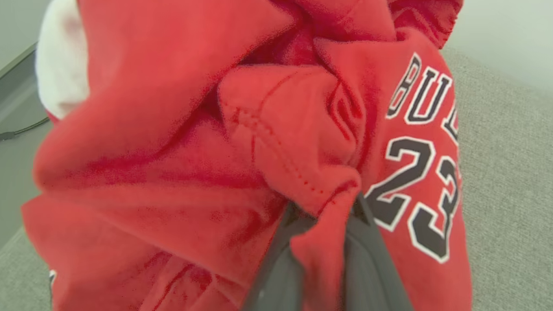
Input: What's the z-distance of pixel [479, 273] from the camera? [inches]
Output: 5.8 inches
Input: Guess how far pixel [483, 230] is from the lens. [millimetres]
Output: 155 millimetres
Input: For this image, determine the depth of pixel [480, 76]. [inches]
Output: 8.0 inches
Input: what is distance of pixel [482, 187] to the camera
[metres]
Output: 0.165 metres
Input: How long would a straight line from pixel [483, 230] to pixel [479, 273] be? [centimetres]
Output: 2.2 centimetres
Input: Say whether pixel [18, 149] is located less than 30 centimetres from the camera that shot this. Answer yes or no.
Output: no
